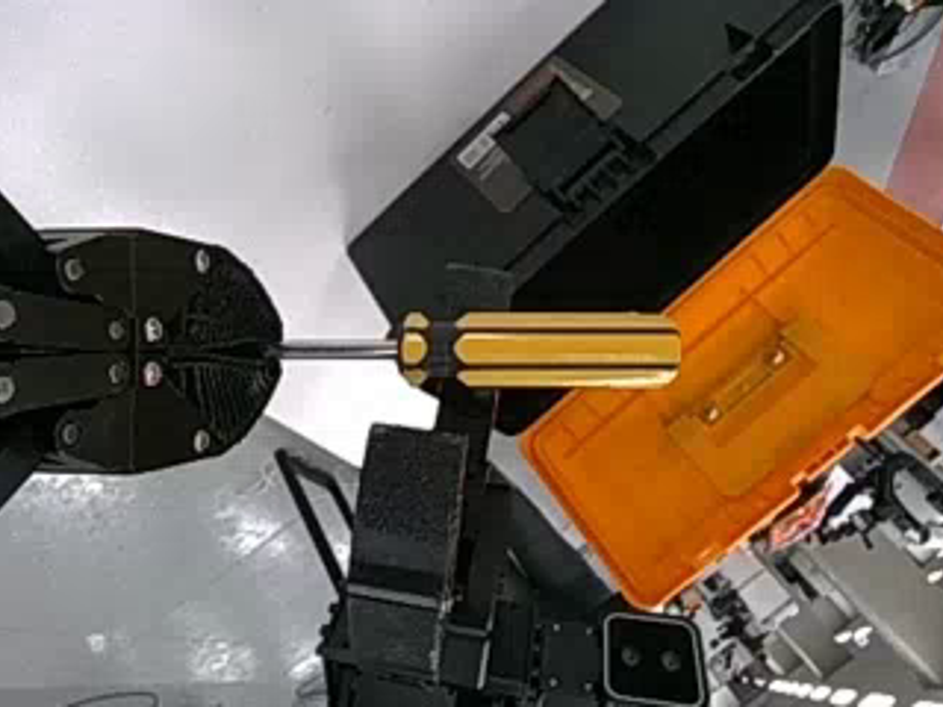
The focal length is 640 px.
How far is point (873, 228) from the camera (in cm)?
52.7
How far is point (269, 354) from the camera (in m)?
0.18
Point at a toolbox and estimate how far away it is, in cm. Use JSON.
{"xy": [661, 134], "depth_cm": 39.4}
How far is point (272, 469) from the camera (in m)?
2.00
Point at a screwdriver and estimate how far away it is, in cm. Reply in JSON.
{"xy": [499, 349], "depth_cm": 17.4}
